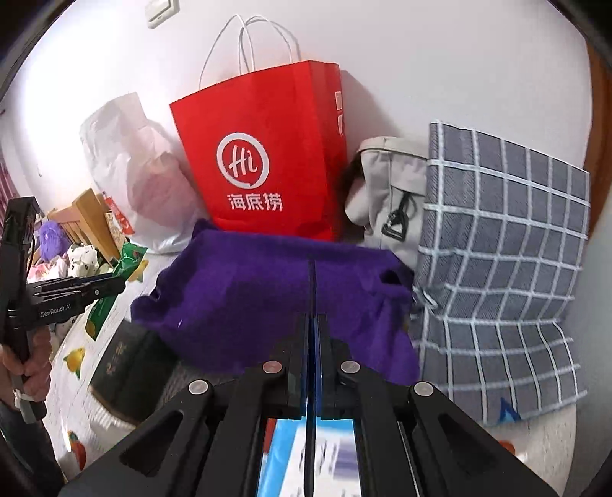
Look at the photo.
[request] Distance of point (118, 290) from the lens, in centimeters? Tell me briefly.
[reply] 18.5 cm, roughly.
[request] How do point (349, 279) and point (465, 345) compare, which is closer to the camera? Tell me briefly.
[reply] That's point (465, 345).
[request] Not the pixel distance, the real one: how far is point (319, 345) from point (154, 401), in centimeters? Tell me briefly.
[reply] 26.3 cm
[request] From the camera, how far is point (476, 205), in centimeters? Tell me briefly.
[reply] Looks like 17.9 cm.
